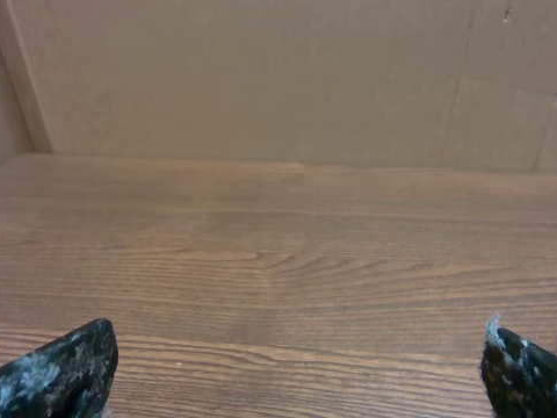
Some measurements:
farther item, point (9, 235) vs the brown cardboard wall at pixel (304, 80): The brown cardboard wall at pixel (304, 80).
true distance point (555, 379) to the brown cardboard wall at pixel (304, 80): 0.55 metres.
viewer distance to point (406, 289): 0.35 metres.
point (545, 109) depth estimate: 0.53 metres.
point (179, 380) distance from viewpoint: 0.28 metres.
